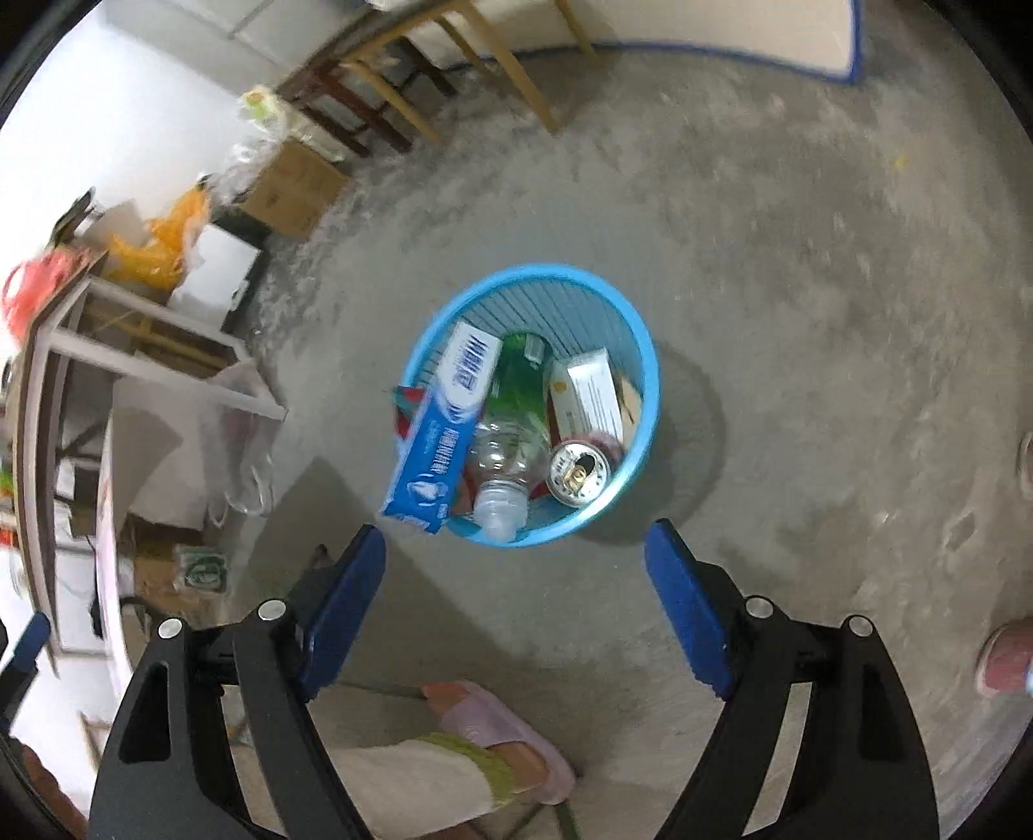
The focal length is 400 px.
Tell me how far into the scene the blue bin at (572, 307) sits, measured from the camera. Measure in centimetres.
The camera is 37.2 centimetres from the blue bin at (572, 307).
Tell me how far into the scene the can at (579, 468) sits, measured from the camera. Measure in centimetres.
The camera is 33.3 centimetres from the can at (579, 468).
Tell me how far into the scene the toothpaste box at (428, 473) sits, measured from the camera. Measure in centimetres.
The camera is 28.1 centimetres from the toothpaste box at (428, 473).
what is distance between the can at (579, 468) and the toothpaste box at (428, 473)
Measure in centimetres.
Somewhere around 12.8 centimetres.
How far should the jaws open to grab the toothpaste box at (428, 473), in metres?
Something like 0.047 metres.
